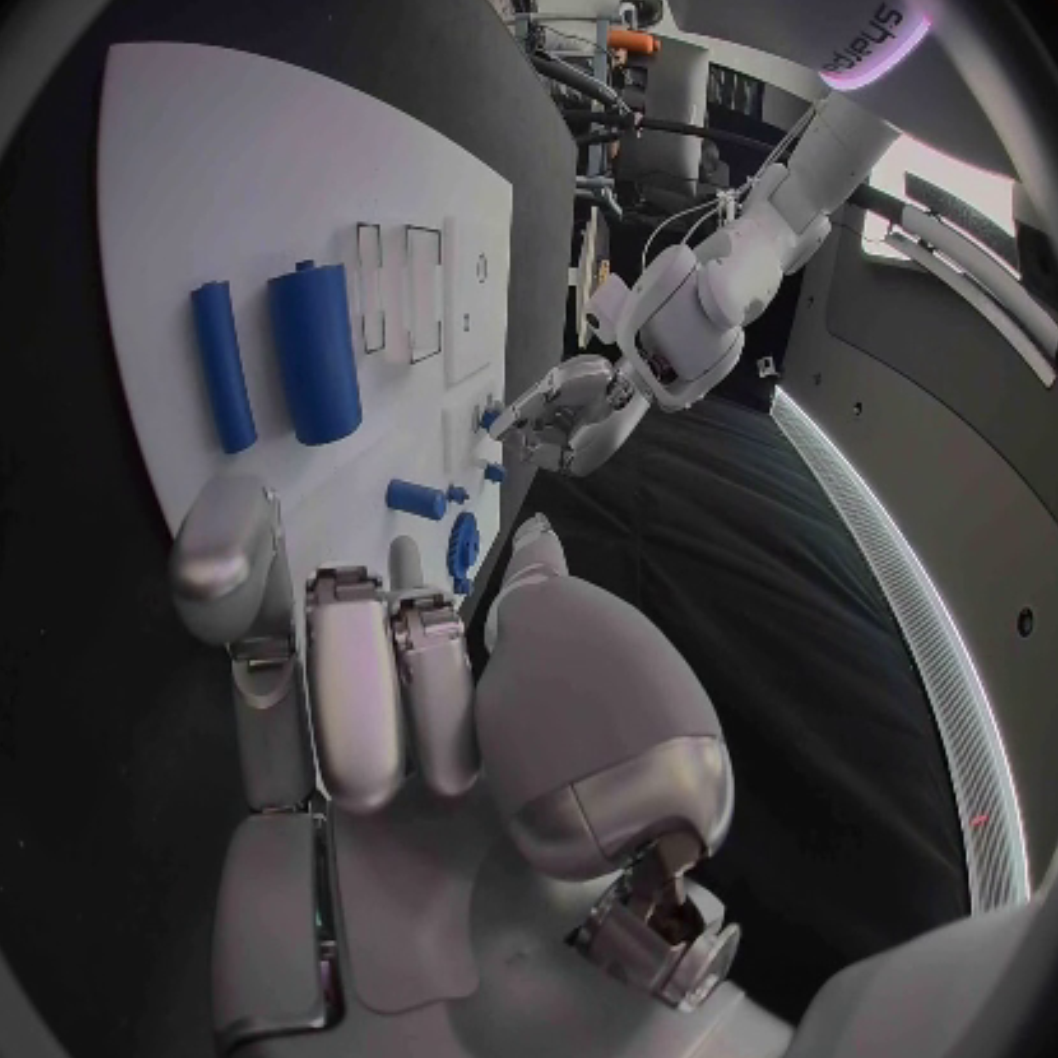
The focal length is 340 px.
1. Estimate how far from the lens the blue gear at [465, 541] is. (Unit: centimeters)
It's roughly 35.8 centimeters from the lens.
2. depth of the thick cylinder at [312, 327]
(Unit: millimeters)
107 millimeters from the camera.
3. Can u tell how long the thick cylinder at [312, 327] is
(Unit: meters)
Estimated 0.058 meters.
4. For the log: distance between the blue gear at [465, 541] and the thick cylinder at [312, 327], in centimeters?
roughly 25.9 centimeters
